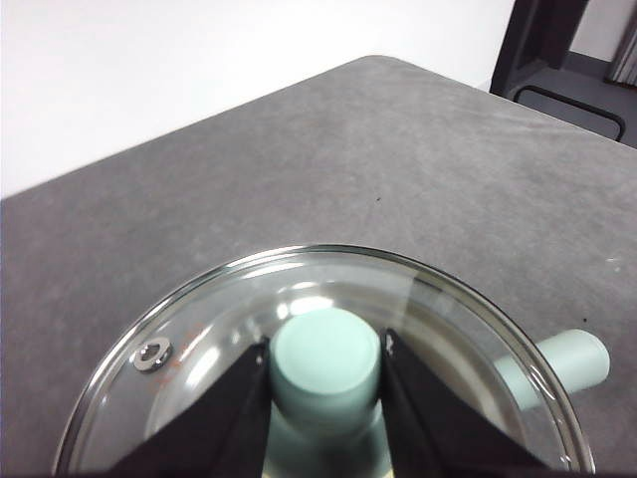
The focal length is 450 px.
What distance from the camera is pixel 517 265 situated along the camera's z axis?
0.470m

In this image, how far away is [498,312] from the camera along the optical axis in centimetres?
16.7

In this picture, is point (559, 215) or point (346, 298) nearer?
point (346, 298)

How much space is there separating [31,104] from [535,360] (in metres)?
0.524

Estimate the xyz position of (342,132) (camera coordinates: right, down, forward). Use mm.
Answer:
(24, -153, 647)

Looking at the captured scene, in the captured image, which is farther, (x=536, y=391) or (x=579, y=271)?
(x=579, y=271)

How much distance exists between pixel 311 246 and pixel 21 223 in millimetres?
418

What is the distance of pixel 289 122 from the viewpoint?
0.656 meters

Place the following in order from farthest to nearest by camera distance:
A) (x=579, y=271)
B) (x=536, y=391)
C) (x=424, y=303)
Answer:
(x=579, y=271), (x=424, y=303), (x=536, y=391)

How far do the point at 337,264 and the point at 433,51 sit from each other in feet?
3.226

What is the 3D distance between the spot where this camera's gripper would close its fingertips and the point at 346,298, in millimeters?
63

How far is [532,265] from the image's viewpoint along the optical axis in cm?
47.1

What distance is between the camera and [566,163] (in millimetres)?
620

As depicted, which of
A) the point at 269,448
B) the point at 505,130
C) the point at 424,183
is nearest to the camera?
the point at 269,448

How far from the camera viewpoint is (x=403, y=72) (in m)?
0.810

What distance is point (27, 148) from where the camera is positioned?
490 mm

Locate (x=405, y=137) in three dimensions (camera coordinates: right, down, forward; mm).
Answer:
(114, -145, 647)

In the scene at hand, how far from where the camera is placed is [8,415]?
1.059 ft

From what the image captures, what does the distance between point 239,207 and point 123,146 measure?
0.191m

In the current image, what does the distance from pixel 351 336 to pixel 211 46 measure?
1.919ft

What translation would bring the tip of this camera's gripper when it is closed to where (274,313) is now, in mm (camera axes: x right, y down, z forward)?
(-22, 0, 59)

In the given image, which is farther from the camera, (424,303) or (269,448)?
(424,303)

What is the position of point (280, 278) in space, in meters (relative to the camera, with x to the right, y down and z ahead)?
(-0.019, 0.016, 0.186)

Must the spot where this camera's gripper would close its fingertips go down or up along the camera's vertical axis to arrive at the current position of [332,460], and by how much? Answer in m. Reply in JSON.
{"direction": "down", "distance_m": 0.024}

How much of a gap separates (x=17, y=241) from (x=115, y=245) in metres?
0.096

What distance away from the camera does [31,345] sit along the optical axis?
366 millimetres

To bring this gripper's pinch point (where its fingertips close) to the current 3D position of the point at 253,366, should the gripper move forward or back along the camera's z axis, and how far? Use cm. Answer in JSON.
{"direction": "back", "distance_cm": 2.3}
